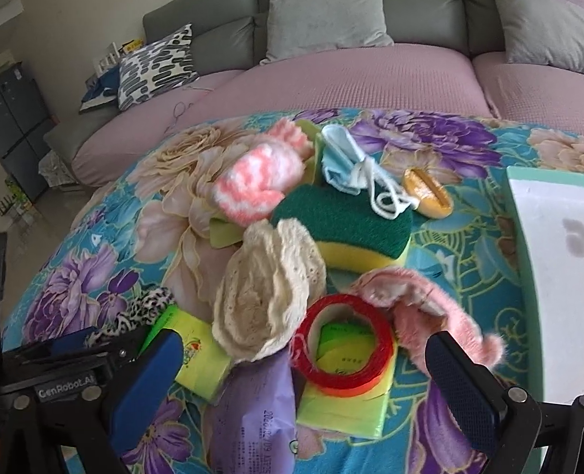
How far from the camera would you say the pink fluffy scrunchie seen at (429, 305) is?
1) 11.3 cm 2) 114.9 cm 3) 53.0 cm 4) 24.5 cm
1
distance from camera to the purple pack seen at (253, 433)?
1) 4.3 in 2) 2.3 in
1
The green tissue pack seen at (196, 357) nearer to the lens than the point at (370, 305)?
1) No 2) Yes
1
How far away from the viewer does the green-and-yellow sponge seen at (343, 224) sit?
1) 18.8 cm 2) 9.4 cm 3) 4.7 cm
1
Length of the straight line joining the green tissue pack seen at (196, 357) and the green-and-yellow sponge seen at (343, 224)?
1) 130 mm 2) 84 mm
1
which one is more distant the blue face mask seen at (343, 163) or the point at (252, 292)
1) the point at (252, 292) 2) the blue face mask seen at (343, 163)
2
